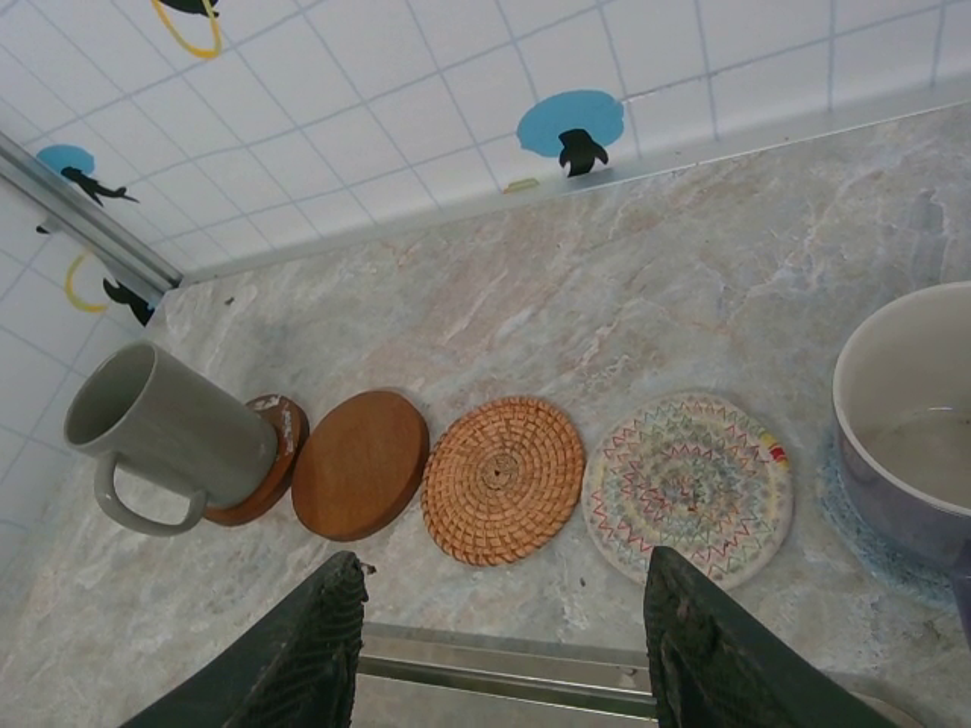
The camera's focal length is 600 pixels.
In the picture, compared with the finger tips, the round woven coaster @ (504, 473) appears higher.
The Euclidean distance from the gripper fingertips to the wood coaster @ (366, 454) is 32.7 centimetres.
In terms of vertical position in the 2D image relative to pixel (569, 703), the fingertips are further up.
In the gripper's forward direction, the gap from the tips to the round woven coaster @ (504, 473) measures 22.2 centimetres.
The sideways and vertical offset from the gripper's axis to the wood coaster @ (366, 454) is 9.1 centimetres left and 16.1 centimetres down.
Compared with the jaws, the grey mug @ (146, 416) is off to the left.
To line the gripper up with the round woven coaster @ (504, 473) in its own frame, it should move 0.3 centimetres right and 14.2 centimetres down.
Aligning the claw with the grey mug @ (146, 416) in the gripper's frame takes 21.8 centimetres left and 11.5 centimetres down.
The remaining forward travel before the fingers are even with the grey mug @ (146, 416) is 24.0 centimetres.
